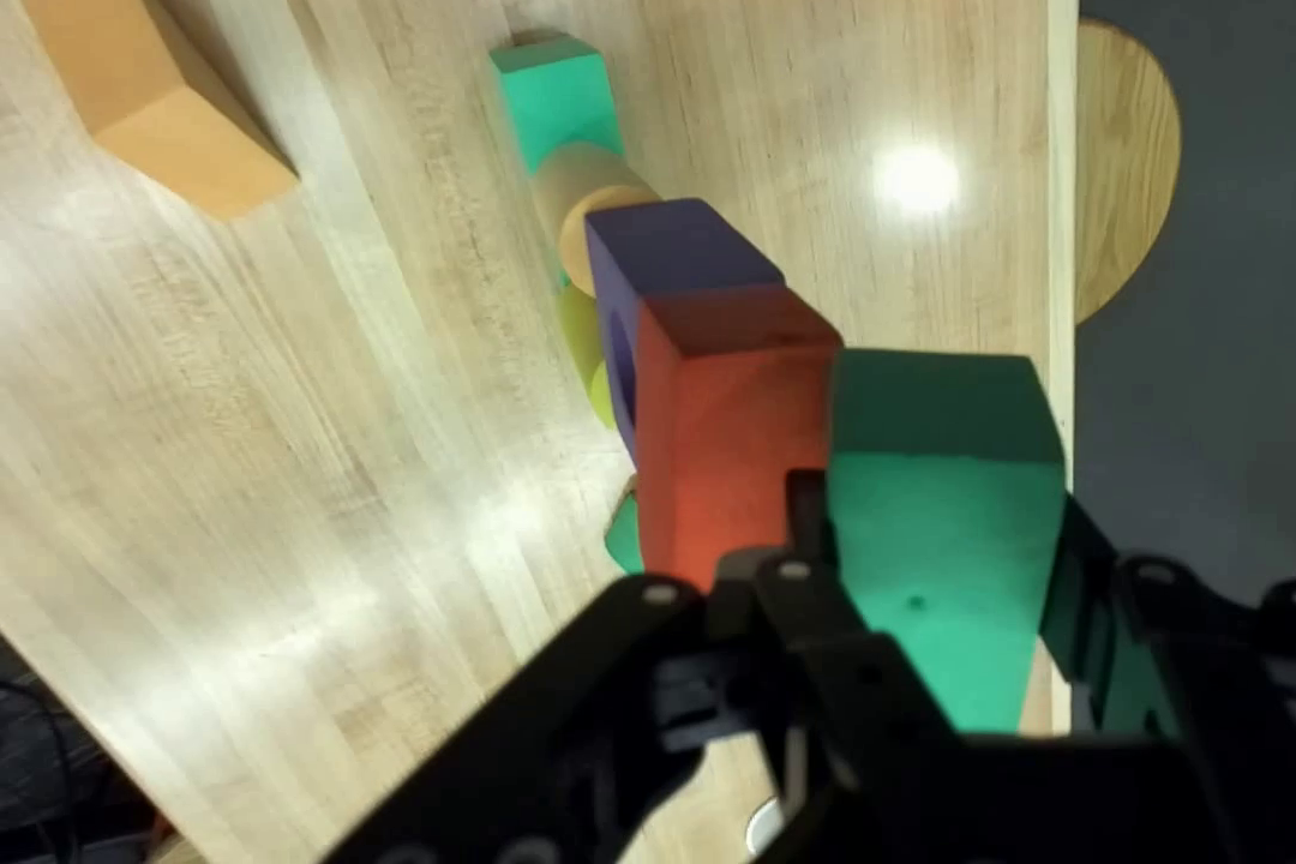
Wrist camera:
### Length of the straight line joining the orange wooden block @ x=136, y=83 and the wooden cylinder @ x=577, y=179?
around 161 mm

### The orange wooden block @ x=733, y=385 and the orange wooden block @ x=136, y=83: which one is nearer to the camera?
the orange wooden block @ x=733, y=385

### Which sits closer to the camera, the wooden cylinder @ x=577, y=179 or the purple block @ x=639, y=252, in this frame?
the purple block

